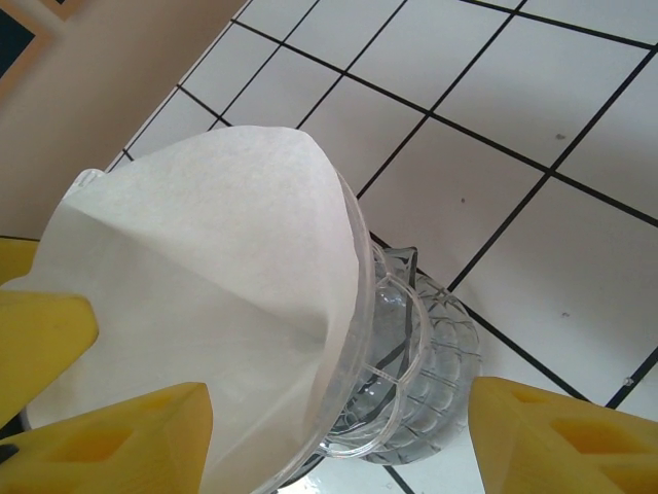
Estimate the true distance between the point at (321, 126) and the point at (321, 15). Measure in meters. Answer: 0.139m.
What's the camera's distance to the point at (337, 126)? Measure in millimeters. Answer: 344mm.
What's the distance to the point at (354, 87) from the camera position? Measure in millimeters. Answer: 351mm.
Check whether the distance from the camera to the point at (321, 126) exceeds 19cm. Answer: Yes.
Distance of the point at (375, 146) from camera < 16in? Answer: Yes.
